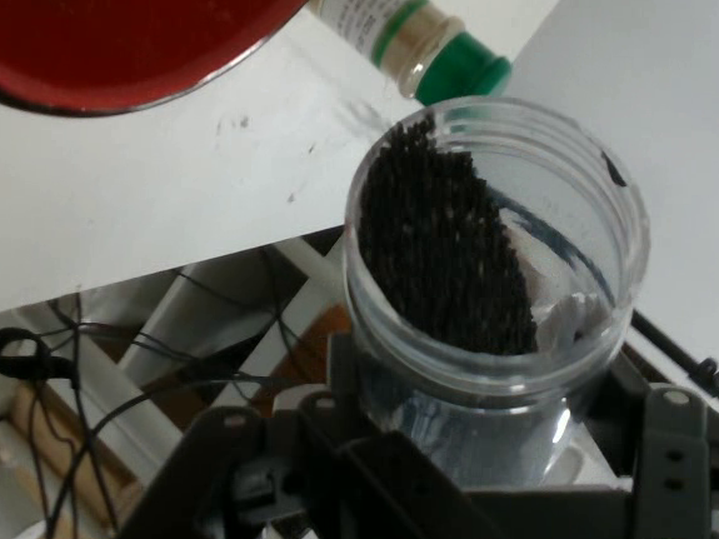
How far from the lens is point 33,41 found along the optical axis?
0.560 ft

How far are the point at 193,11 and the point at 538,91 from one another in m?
0.757

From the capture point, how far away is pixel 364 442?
0.120m

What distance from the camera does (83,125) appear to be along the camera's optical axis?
28.8 cm

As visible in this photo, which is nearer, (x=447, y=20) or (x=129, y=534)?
(x=129, y=534)

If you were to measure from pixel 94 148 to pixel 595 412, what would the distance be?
0.723 ft

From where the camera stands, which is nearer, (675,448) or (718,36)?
(675,448)

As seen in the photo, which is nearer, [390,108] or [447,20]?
[447,20]

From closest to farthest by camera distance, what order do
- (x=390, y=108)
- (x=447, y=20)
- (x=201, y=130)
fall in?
(x=447, y=20) → (x=201, y=130) → (x=390, y=108)

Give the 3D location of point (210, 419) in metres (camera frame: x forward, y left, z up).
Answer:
(0.137, 0.027, -0.027)

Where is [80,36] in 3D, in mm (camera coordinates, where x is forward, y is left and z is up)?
(187, 68, 57)

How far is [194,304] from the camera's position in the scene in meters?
1.371

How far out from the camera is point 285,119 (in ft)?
1.363

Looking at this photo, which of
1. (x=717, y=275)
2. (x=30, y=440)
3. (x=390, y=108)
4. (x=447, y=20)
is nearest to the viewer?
(x=447, y=20)

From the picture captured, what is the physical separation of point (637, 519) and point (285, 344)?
1125mm

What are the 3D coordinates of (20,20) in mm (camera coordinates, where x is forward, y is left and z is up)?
(169, 75, 55)

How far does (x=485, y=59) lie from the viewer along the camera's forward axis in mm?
293

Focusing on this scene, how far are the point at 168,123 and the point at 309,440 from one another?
0.742 feet

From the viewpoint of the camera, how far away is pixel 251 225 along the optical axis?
485mm

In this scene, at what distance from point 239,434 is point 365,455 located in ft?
0.091

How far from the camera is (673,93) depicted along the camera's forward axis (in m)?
0.849

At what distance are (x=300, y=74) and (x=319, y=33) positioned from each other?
0.025m

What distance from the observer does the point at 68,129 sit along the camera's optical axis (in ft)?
0.925
